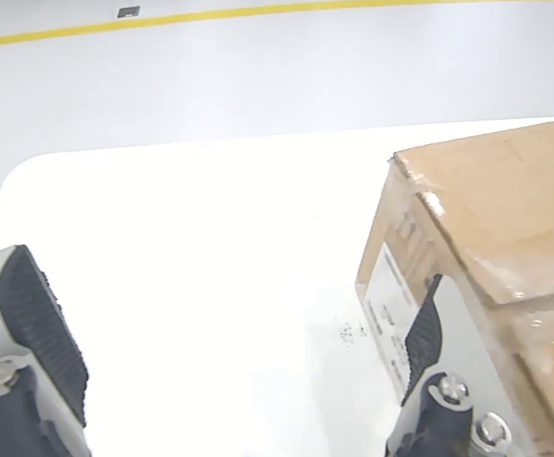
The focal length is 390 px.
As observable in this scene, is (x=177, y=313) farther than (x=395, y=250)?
Yes

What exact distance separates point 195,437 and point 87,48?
6.866 ft

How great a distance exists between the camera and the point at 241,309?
14.60 inches

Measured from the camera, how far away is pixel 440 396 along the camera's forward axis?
84 millimetres

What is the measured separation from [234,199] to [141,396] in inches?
9.31

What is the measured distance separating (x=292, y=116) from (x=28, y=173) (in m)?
1.194

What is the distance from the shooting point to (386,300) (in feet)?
0.995

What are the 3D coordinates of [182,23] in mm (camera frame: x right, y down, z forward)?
(-487, -1055, 2020)

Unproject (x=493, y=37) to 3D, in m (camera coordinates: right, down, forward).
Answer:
(1.012, -0.896, 1.947)

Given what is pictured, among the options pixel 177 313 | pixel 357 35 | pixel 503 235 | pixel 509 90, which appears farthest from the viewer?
pixel 357 35

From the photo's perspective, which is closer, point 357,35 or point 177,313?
point 177,313

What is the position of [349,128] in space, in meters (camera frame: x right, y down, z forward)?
(0.267, -0.373, 1.519)

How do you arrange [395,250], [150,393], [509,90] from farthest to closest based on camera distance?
[509,90]
[150,393]
[395,250]

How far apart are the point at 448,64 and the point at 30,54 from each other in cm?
197.1

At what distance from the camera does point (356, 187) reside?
1.541ft

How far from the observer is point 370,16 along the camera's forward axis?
205.3 centimetres

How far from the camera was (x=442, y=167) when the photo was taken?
0.256 metres

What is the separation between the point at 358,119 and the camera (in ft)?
5.109

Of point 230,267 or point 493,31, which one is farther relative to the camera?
point 493,31

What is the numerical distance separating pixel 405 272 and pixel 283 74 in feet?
5.329

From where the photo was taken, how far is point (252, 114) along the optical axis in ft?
5.128

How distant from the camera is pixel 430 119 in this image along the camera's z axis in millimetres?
1560

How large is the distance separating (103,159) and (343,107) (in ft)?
4.119
